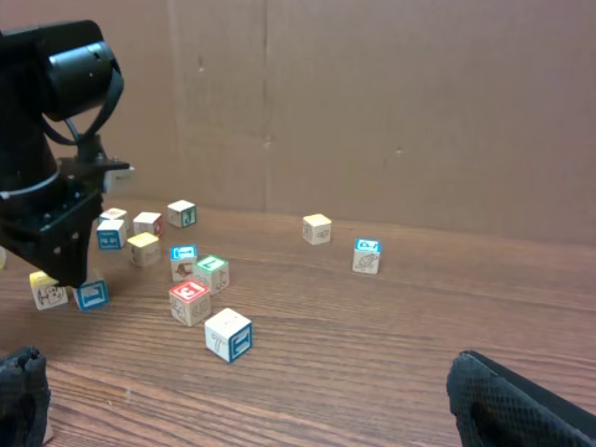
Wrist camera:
Input: Where is the white-and-blue cube @ [226, 334] left-right relative to the gripper fingers, and how far? (in millimeters)
Output: left by 27
Input: gap between jaw tips and the red cube @ [189, 298]? (in millimeters) Just the number.
Output: 306
Input: what is distance of the white-and-blue cube @ [226, 334] to the camera
(in millimeters) Just the number.
Output: 343
